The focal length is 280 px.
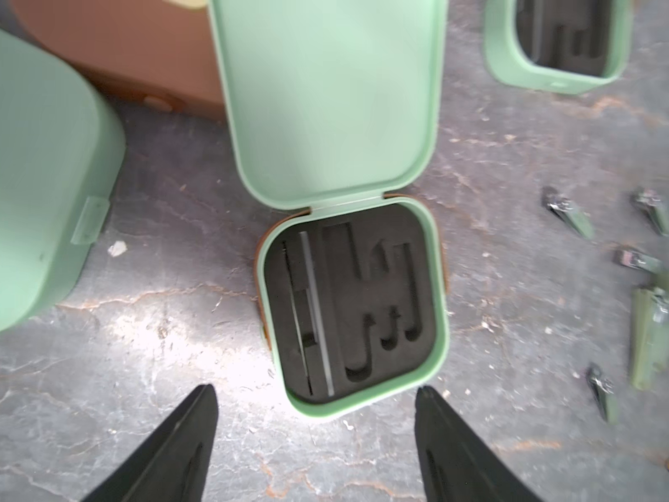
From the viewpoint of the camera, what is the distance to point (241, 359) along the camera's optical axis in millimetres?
157

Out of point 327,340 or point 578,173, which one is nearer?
point 327,340

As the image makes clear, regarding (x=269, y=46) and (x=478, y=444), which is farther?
(x=269, y=46)

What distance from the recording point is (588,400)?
0.849 ft

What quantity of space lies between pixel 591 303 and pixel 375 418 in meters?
0.20

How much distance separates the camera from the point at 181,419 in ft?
0.24

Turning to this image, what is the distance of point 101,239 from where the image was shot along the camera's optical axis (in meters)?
0.13

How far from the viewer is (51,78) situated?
0.10m

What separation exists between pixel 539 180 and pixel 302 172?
18.6cm

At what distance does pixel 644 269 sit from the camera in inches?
10.34

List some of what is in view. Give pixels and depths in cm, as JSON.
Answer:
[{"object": "closed mint case", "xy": [3, 174], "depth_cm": 9.3}]

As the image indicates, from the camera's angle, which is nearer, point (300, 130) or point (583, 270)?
point (300, 130)

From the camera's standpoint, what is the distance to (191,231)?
142 millimetres

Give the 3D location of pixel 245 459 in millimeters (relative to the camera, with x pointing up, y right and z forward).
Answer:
(-115, -53, 164)

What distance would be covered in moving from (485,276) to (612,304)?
13.7 centimetres

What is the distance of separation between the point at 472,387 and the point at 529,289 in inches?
3.18

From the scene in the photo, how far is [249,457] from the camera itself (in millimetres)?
164

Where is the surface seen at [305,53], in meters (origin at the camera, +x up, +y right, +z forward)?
(0.079, -0.013, 0.117)
